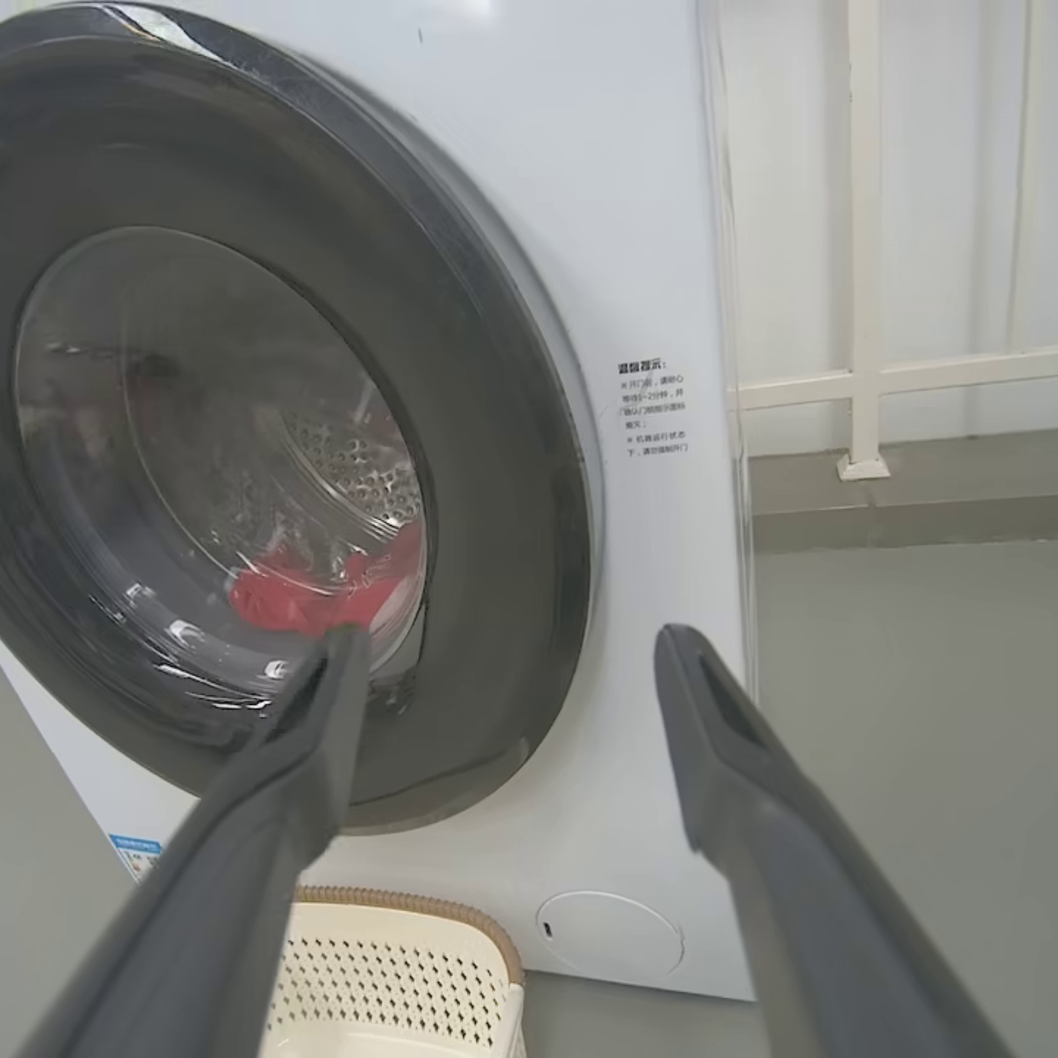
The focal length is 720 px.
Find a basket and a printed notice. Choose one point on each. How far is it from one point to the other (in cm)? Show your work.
Basket: pixel (401, 967), depth ≈ 50.9 cm
Printed notice: pixel (656, 420), depth ≈ 31.3 cm
Difference across the image ≈ 38.6 cm
Depth difference = 50.9 - 31.3 = 19.6 cm
Straight-line distance = sqrt(difference across the image^2 + depth difference^2) = sqrt(38.6^2 + 19.6^2) = 43.3 cm
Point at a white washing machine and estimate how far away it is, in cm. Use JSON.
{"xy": [316, 357], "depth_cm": 39.8}
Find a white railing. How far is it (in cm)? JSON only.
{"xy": [872, 379], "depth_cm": 88.6}
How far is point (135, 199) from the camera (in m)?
0.316
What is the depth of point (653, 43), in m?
0.255
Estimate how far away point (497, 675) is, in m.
0.347
